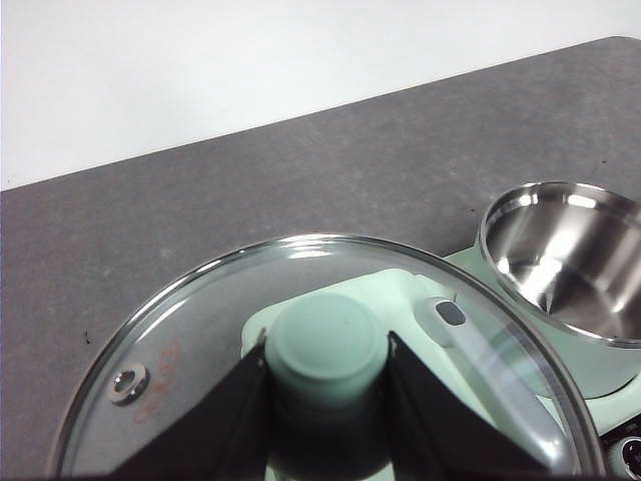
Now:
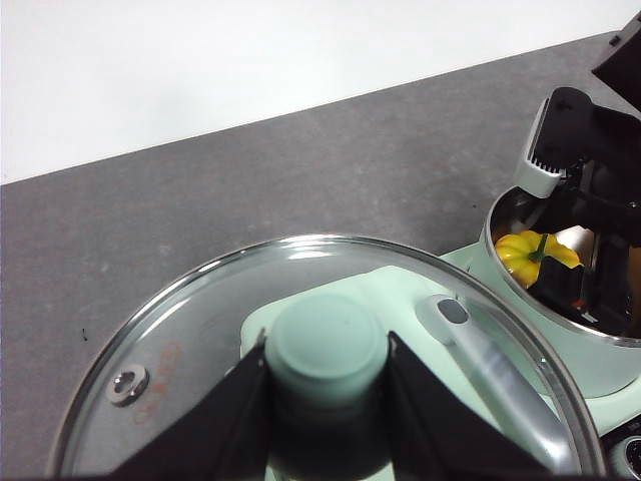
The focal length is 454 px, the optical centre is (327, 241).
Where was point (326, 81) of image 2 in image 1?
[325, 87]
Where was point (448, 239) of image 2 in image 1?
[446, 243]
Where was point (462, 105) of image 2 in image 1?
[460, 110]
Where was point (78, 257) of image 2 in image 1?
[80, 261]
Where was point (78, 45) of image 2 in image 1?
[81, 52]
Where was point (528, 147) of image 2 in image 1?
moved
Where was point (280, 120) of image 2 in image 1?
[280, 126]
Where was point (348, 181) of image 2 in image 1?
[347, 186]
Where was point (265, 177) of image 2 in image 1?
[266, 182]
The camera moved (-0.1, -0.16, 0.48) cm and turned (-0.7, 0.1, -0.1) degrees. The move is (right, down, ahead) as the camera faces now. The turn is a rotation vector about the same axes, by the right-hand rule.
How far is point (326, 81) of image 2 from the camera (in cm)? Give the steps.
Same point in image 1: (325, 87)
Lens distortion: small
With the camera's turn undone = (325, 87) rotated by (0.7, -0.1, 0.1) degrees = (324, 81)
Disparity in x = 324 - 326 = -2 px, too small to triangulate
Depth ≈ 68.5 cm
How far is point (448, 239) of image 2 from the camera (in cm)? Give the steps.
Same point in image 1: (446, 243)
Lens distortion: small
With the camera's turn undone = (446, 243) rotated by (0.7, -0.1, 0.1) degrees = (445, 238)
Disparity in x = 445 - 448 = -3 px, too small to triangulate
Depth ≈ 52.6 cm
